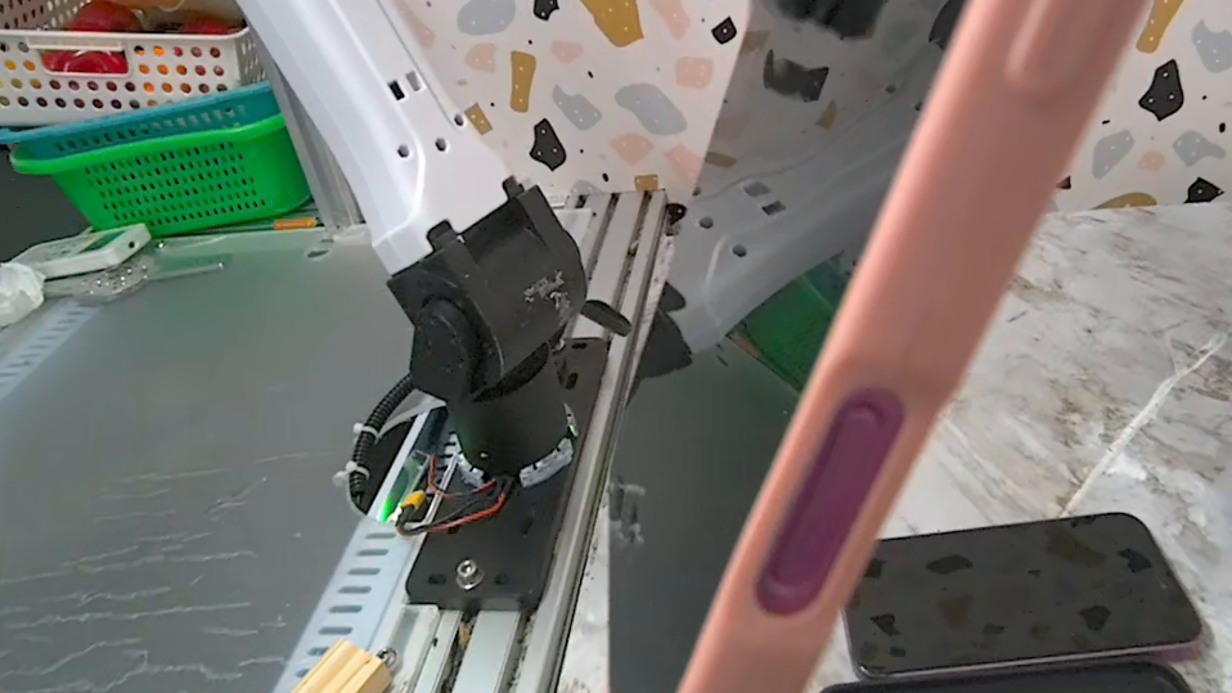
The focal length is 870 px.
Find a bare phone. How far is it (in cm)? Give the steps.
Pixel: (1039, 592)
Edge pixels: (1015, 525), (1026, 662)
Size in the image = sqrt((1026 - 1015)^2 + (662 - 525)^2) = 137 px
Real size: about 6.3 cm
Depth = focal length * real size / size in the image = 870 * 6.3 / 137 = 40.0 cm
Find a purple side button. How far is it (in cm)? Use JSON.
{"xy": [868, 421], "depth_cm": 6.2}
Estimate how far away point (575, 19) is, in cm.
69.6
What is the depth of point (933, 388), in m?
0.06
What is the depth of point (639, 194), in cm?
75.5
